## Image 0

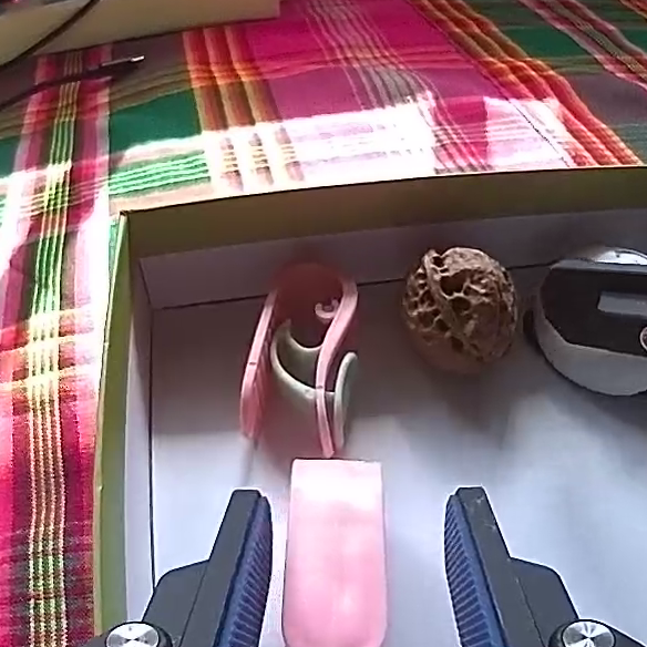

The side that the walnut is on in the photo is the right.
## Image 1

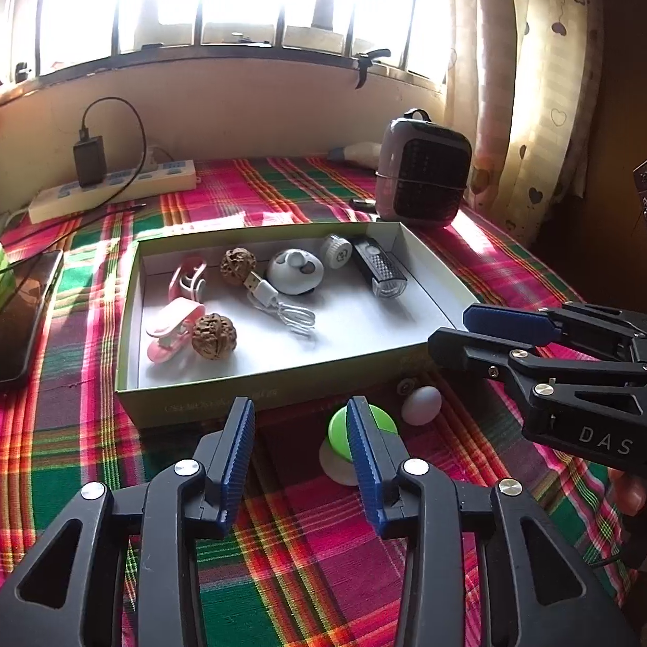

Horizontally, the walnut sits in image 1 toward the left.
